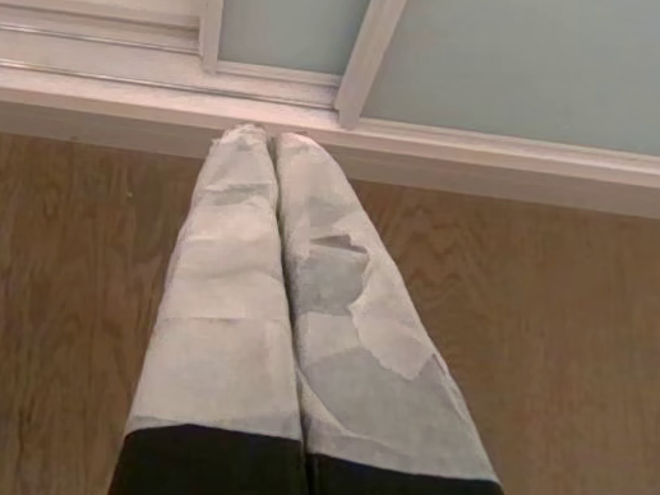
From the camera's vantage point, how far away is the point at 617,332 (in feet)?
2.800

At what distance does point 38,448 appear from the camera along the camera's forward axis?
0.689 m

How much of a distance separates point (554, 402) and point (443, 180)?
9.19 inches

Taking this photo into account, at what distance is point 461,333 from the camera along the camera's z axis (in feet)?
2.677

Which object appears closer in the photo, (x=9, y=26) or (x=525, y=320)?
(x=9, y=26)

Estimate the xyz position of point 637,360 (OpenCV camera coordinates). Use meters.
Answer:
(0.288, 0.107, 0.846)

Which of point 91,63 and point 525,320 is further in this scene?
point 525,320

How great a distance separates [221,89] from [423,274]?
0.267 m

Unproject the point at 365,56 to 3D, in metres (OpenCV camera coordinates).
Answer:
(0.027, -0.157, 0.680)

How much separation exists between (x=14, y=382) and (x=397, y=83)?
0.427 meters

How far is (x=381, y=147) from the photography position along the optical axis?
0.796 m

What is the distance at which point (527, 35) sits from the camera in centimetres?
65.1

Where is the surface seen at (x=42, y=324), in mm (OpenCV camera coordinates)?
(-265, 72, 728)

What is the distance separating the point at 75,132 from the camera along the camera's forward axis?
0.789 metres

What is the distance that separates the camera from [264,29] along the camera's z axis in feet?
2.337

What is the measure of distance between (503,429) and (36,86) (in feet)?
1.761

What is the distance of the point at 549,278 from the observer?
858 millimetres

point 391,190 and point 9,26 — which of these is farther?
point 391,190

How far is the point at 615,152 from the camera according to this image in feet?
2.640

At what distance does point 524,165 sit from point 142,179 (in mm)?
367

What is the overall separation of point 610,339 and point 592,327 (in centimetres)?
2.0
